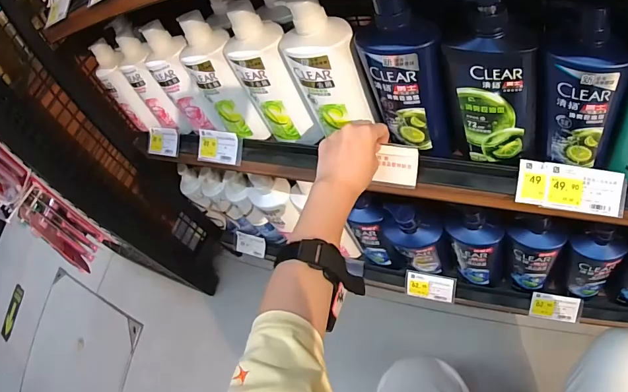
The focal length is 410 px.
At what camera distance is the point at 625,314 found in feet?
1.798

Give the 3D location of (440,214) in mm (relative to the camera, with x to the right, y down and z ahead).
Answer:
(192, 29, 594)

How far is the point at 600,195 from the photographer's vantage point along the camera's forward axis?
0.359 m

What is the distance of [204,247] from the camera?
1058mm

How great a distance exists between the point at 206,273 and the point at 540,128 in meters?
0.897

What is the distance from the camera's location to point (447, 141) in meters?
0.477

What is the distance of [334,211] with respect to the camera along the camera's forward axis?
0.390 m

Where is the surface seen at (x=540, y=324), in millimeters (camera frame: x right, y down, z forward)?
(444, 269, 699)

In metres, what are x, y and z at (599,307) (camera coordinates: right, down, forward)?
(0.497, 0.210, 0.574)

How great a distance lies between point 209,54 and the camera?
0.494 metres

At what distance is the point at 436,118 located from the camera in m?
0.437

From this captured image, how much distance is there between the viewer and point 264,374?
0.844ft

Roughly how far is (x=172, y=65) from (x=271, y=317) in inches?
16.03

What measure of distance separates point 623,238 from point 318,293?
45.6 cm

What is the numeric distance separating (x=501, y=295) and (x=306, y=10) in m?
0.602

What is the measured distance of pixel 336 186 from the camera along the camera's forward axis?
1.317 ft

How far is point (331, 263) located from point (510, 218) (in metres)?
0.324
